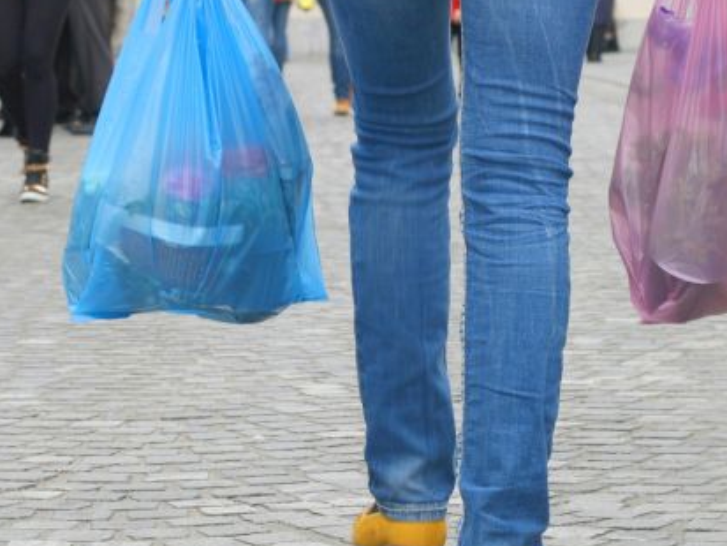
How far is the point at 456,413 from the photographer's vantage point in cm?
586

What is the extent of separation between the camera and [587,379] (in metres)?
6.57

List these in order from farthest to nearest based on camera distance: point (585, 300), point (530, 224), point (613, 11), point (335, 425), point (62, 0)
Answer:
point (613, 11), point (62, 0), point (585, 300), point (335, 425), point (530, 224)

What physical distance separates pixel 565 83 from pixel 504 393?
0.46 meters

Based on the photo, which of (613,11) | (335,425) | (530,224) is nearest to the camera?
(530,224)

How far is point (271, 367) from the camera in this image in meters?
6.83

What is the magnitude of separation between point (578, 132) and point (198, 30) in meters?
10.6

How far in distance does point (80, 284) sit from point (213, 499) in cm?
74

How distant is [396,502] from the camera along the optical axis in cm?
422

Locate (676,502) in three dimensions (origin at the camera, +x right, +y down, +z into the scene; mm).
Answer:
(585, 429, 4919)

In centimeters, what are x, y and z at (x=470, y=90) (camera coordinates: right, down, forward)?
(16, -27, 384)

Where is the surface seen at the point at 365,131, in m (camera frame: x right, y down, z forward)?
(0.00, -0.22, 4.16)

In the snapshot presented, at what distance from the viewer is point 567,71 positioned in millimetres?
3832

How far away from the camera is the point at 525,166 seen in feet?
12.5

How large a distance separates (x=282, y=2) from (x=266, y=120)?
34.0ft

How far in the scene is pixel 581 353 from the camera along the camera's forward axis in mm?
7034

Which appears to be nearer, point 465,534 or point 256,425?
point 465,534

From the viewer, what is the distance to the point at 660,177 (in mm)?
4373

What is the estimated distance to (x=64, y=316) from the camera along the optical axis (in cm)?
797

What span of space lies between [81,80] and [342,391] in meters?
10.9

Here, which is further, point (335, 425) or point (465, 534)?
point (335, 425)

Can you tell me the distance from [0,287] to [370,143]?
4.70 m

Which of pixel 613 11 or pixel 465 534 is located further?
pixel 613 11
